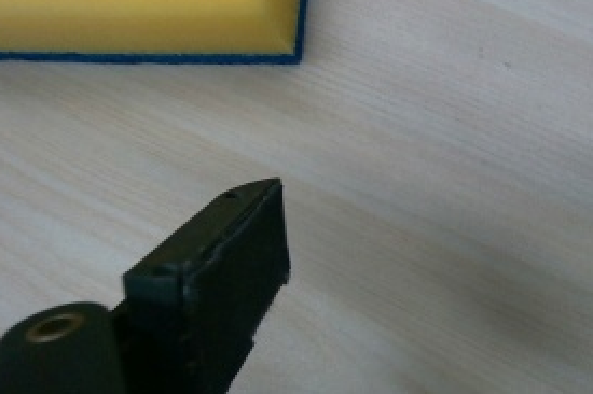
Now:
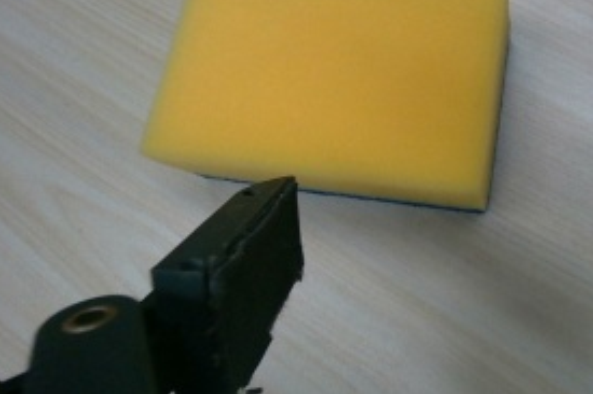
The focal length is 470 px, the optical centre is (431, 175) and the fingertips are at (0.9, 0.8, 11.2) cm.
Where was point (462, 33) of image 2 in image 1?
out of view
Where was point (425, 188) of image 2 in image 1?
[205, 12]
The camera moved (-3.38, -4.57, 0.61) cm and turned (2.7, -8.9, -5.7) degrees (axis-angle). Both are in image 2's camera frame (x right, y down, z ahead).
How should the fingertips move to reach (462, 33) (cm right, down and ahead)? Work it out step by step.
In image 1: out of view, so can't triangulate
Estimated depth: about 14.0 cm
Right of the camera = (x - centre x) * depth / focal length = (462 - 431) * 14.0 / 470 = 0.9 cm
Down from the camera = (y - centre y) * depth / focal length = (33 - 175) * 14.0 / 470 = -4.2 cm
From the fingertips = (right, down, depth) - fingertips = (0.9, -4.2, 14.0) - (0.9, 0.8, 11.2) = (0.0, -5.0, 2.8) cm
Between the fingers? no
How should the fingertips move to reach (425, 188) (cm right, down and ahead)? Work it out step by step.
In image 1: (205, 12)
Lens distortion: small
Without the rotation = (205, 12) rotated by (-2.7, 8.9, 5.7) degrees = (306, 28)
Parallax in y = 28 - 188 = -160 px
Pixels from centre = 28 - 175 = -147 px
Depth = (focal length * move down - pixels from centre * move ahead) / parallax = (470 * (-4.57) - (-147) * 0.61) / (-160) = (-2147.9 - (-89.67)) / (-160) = -2058.23 / (-160) = 12.9 cm
Right of the camera = (x - centre x) * depth / focal length = (425 - 431) * 12.9 / 470 = -0.2 cm
Down from the camera = (y - centre y) * depth / focal length = (188 - 175) * 12.9 / 470 = 0.4 cm
From the fingertips = (right, down, depth) - fingertips = (-0.2, 0.4, 12.9) - (0.9, 0.8, 11.2) = (-1.1, -0.4, 1.7) cm
Between the fingers? no
